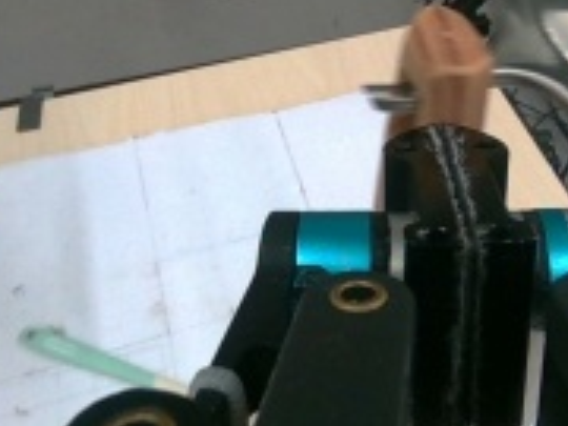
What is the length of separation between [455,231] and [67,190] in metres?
0.553

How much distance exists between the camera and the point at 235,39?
5.486 feet

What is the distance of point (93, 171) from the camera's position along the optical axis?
610mm

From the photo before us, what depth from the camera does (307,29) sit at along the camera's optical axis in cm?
167.5

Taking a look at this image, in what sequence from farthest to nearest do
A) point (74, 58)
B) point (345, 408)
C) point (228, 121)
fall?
point (74, 58)
point (228, 121)
point (345, 408)

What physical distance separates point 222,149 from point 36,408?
0.249 m

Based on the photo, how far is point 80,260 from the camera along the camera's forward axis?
557mm

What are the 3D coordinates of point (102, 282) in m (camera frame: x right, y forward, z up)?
(-0.134, 0.544, -0.051)

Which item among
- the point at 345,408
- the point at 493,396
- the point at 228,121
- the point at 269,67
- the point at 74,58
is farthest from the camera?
the point at 74,58

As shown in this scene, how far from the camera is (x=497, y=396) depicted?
0.295ft

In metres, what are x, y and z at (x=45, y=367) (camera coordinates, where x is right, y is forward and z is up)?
(-0.161, 0.507, -0.106)

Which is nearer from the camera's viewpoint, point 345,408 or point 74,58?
point 345,408

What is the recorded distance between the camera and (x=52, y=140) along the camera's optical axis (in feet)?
2.164

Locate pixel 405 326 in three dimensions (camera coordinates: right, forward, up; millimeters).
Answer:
(12, 67, -11)

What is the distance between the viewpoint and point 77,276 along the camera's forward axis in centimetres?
55.0

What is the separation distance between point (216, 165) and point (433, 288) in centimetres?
52.7

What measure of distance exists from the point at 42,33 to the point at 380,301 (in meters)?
1.805

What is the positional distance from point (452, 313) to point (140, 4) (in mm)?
1809

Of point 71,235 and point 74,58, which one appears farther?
point 74,58

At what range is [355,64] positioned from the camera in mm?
692

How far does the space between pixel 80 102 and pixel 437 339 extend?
647 mm

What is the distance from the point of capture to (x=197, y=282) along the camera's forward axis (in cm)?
53.7

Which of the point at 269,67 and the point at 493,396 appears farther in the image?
the point at 269,67
